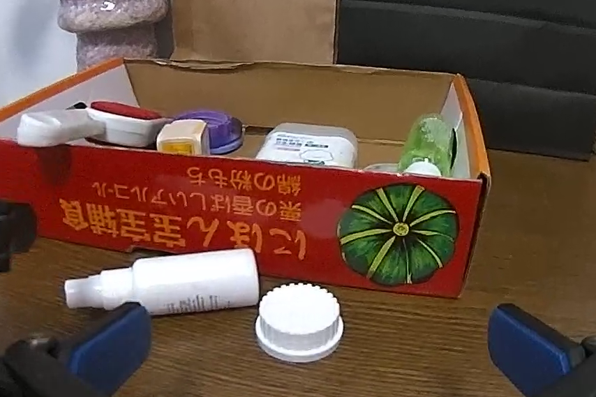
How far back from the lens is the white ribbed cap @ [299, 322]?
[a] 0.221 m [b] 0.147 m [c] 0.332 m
a

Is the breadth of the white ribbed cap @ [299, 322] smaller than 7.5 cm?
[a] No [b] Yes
b

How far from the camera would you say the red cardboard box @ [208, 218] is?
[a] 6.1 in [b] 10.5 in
b

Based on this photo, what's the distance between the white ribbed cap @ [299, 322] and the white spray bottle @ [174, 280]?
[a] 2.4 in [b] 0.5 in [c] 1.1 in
a

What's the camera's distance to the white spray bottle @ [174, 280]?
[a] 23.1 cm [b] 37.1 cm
a

